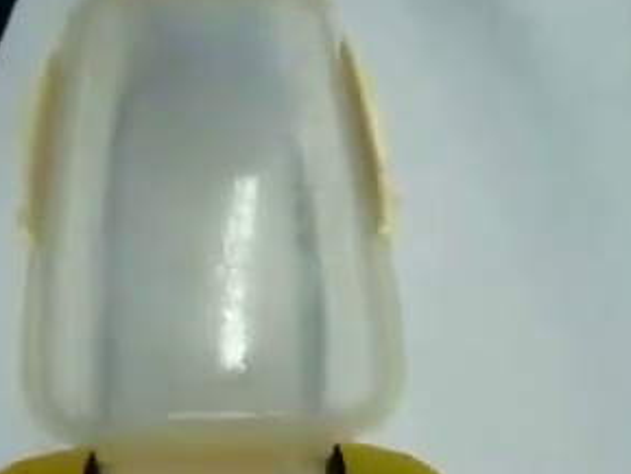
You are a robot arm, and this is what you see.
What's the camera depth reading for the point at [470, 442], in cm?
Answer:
approx. 22.5 cm
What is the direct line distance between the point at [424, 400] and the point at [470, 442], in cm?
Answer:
approx. 3.8 cm
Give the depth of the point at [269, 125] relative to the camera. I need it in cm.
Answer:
approx. 20.0 cm
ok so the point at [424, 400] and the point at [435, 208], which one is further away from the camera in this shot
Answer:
the point at [435, 208]
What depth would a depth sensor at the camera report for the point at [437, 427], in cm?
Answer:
approx. 22.5 cm
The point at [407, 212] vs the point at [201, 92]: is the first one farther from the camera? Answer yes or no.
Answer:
yes
